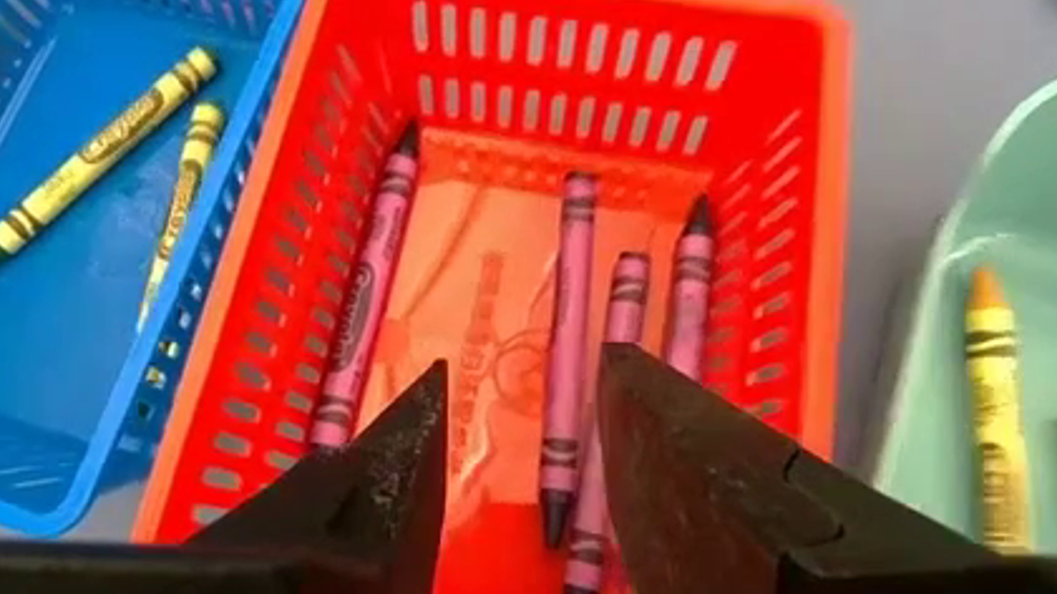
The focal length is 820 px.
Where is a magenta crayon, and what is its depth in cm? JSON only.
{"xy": [580, 205], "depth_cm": 20.6}
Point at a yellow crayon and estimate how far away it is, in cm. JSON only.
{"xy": [195, 69], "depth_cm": 23.2}
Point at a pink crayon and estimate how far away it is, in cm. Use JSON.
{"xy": [396, 192], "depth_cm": 21.1}
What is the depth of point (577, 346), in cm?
19.3
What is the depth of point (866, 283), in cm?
20.2
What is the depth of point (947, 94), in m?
0.219
